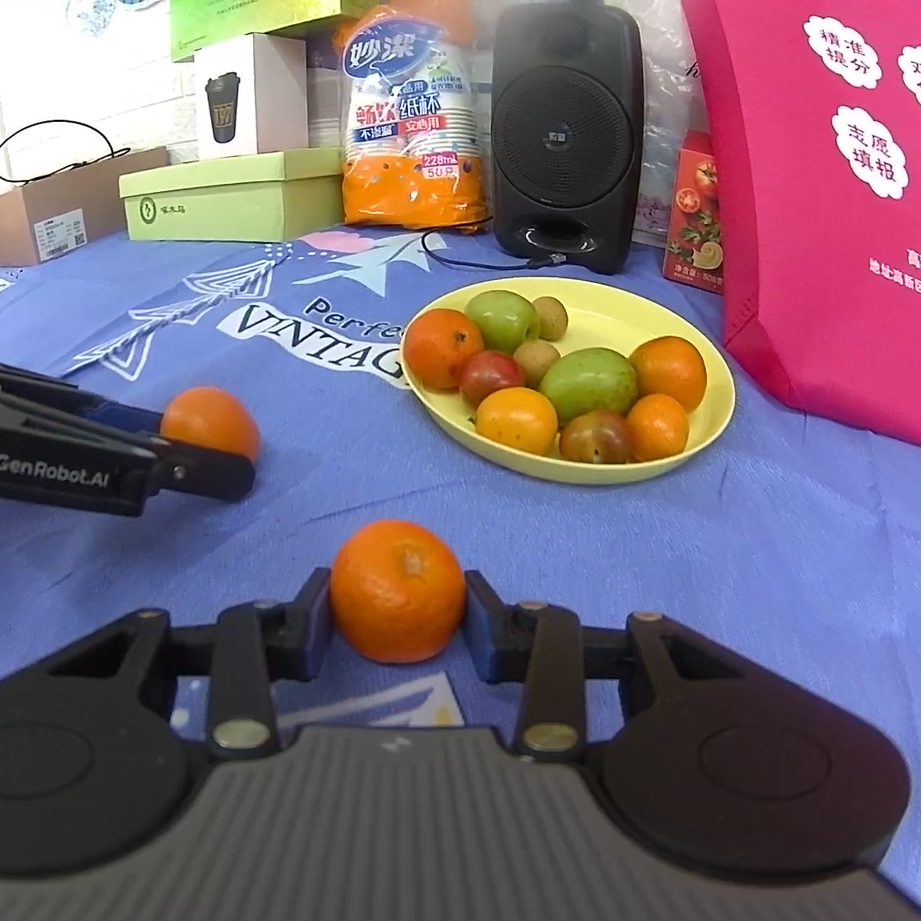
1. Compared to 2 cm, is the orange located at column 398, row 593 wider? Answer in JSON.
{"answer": true}
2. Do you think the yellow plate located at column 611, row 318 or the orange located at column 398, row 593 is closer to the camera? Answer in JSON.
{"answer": "orange"}
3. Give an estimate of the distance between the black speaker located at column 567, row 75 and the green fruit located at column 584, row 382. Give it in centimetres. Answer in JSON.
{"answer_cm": 28.1}
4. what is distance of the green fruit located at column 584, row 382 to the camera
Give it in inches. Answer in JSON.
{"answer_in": 8.9}
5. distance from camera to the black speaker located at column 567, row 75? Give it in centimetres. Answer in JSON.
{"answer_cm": 31.4}
